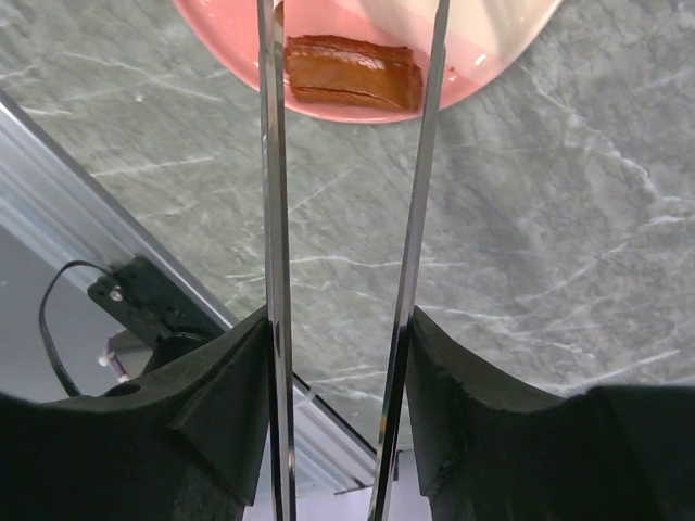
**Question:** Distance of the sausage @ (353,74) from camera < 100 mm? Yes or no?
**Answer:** no

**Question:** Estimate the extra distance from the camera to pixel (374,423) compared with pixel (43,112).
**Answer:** around 180 mm

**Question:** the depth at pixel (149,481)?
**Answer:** around 61 mm

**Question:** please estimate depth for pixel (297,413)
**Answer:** around 444 mm

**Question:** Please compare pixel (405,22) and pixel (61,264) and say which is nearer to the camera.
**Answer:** pixel (405,22)

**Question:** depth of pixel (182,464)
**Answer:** around 68 mm

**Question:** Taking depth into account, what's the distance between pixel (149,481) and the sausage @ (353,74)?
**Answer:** around 210 mm

